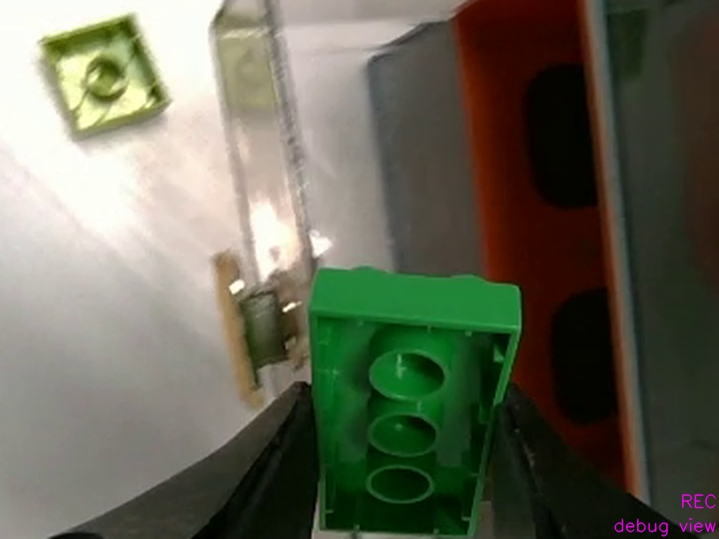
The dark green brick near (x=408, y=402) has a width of 3 centimeters.
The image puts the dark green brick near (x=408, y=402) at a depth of 13 centimeters.
